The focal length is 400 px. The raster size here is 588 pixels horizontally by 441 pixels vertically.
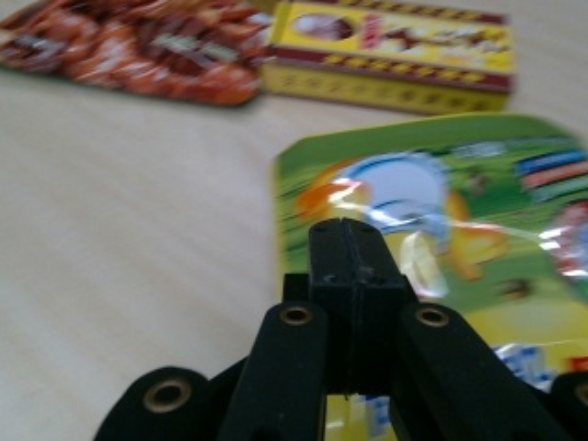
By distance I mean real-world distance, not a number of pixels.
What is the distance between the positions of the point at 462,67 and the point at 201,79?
5.09 inches

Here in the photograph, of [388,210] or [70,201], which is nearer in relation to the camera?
[388,210]

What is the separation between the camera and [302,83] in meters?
0.199

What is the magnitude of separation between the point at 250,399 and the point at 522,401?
1.39 inches

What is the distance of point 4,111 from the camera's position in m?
0.207

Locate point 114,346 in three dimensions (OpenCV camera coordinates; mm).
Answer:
(-66, 46, 147)

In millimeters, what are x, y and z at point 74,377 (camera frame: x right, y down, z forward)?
(-78, 56, 142)

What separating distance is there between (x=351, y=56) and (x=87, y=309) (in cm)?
16.0

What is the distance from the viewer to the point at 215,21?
226mm

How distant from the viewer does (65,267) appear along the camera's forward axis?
163mm

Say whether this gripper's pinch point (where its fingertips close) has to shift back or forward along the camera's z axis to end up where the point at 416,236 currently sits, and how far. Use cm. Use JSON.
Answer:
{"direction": "forward", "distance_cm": 4.0}

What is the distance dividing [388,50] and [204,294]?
5.60 inches

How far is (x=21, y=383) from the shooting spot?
141 millimetres

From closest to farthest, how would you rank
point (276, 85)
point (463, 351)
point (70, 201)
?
point (463, 351)
point (70, 201)
point (276, 85)

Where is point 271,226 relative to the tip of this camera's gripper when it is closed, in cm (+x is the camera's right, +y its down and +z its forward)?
(-2.0, -0.6, 5.9)

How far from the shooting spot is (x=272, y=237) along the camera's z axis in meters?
0.169

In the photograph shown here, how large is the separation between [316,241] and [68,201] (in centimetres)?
13.9

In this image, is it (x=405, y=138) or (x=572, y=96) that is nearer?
(x=405, y=138)

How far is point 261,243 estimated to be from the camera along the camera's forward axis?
0.167 m

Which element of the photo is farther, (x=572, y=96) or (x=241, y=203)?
(x=572, y=96)

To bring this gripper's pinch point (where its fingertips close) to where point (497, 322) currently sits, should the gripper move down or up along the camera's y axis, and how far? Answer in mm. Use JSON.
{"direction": "down", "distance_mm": 28}

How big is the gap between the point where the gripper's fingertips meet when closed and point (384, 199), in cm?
5.4

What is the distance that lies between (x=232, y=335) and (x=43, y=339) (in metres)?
0.071

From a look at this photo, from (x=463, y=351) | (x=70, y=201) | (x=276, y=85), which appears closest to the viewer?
(x=463, y=351)

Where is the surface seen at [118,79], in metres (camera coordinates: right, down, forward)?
(-0.091, -0.073, 0.208)

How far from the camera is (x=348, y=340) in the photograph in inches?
3.01

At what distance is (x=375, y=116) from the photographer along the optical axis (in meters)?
0.202
